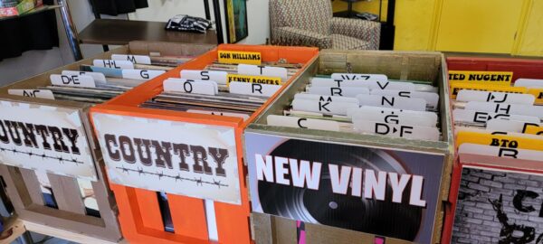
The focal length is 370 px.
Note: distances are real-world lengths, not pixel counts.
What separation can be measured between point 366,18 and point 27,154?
415cm

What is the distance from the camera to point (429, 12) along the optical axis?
480 cm

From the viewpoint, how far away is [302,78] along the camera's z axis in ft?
3.47

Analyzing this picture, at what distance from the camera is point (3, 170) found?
1.07 meters

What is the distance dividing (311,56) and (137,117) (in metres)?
0.65

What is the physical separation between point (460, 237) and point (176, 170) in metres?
0.59

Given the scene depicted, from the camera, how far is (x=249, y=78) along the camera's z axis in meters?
1.07

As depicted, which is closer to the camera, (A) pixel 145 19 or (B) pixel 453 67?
(B) pixel 453 67

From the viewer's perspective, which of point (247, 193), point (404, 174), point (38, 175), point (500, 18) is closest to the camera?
point (404, 174)

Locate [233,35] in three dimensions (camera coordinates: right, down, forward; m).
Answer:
(-0.37, -0.84, 3.62)

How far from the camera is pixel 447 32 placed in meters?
4.85

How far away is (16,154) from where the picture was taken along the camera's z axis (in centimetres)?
100

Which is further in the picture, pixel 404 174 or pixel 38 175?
pixel 38 175

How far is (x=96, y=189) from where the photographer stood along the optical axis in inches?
37.6

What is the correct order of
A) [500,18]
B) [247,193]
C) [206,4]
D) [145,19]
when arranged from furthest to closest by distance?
[500,18] > [145,19] > [206,4] > [247,193]

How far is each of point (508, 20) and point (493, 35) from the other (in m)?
0.23

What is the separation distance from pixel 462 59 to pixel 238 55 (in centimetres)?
70

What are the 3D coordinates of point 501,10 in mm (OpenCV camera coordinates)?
(2827, -1372, 4578)

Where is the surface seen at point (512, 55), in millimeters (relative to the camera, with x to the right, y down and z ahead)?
(3102, -855, 4797)

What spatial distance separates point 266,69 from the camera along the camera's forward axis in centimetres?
111

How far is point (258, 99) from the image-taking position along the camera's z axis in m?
0.97

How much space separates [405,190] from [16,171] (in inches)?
41.3

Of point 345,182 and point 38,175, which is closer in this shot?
point 345,182
